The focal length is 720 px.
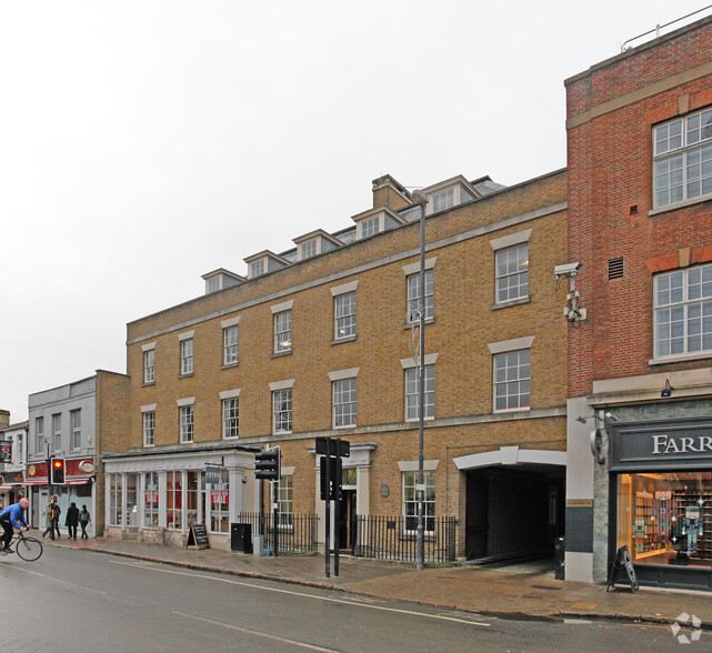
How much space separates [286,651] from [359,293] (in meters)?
16.4

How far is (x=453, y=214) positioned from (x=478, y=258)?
5.73ft

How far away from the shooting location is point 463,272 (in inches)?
845

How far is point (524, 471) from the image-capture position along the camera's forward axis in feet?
73.0

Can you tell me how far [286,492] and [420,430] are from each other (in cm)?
901

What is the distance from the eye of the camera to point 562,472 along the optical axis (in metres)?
21.5

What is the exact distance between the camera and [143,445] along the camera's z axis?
34312 mm

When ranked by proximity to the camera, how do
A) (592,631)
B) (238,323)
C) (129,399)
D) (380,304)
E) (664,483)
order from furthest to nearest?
(129,399) → (238,323) → (380,304) → (664,483) → (592,631)

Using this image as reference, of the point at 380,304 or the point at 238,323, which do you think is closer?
the point at 380,304

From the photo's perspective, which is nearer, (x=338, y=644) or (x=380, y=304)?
(x=338, y=644)

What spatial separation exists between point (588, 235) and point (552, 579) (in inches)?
325

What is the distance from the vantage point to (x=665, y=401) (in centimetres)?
1520

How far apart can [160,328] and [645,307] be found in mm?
23937

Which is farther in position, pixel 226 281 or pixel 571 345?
pixel 226 281

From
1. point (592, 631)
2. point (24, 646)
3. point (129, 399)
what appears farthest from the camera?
point (129, 399)

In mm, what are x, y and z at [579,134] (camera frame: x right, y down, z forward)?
(5556, -4768, 17891)

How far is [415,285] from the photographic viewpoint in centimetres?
2302

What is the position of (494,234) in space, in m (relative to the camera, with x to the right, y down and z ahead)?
(4.01, -2.64, 20.75)

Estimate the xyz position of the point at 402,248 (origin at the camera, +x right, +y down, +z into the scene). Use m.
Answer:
(1.52, -2.55, 23.42)

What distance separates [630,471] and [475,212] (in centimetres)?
898

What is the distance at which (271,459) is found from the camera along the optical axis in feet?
66.5

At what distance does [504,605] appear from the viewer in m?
13.5

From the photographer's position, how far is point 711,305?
14992 millimetres
